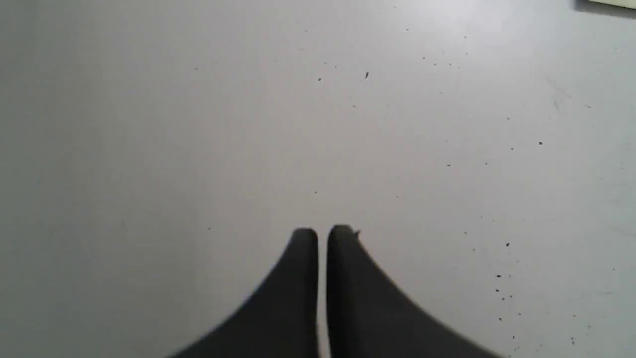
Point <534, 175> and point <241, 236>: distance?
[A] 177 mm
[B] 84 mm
A
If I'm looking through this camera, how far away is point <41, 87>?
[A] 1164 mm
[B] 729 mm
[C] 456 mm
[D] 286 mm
D
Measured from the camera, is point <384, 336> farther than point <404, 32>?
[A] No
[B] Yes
A
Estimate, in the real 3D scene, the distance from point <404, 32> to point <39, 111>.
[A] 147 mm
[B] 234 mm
B
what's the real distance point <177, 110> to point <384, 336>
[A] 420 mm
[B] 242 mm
B
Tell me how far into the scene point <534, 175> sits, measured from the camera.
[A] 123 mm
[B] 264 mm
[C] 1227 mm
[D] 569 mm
B
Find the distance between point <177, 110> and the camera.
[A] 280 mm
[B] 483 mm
A
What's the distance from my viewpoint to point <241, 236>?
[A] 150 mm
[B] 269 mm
B
